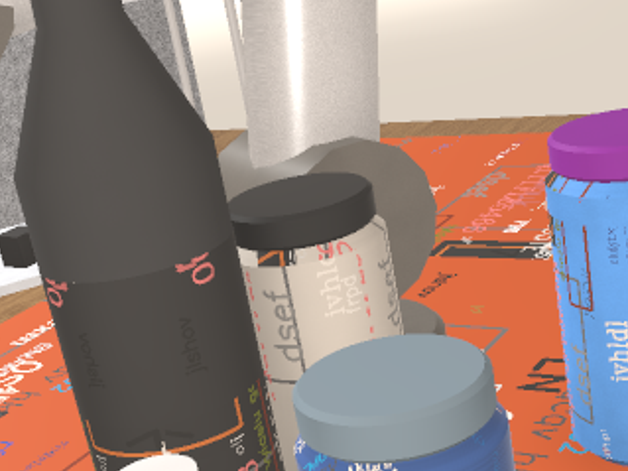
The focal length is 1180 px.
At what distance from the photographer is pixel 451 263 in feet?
2.71

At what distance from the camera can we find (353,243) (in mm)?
485

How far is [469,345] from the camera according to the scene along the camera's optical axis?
355 millimetres

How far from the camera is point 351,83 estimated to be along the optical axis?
1.904ft

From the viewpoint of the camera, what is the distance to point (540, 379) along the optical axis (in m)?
0.62

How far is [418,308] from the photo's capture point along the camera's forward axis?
658 mm

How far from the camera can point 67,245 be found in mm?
421

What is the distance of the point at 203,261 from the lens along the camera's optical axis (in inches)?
17.00

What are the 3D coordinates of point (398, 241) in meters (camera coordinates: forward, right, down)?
(0.593, 0.043, 0.003)

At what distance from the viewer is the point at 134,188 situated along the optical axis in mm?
413
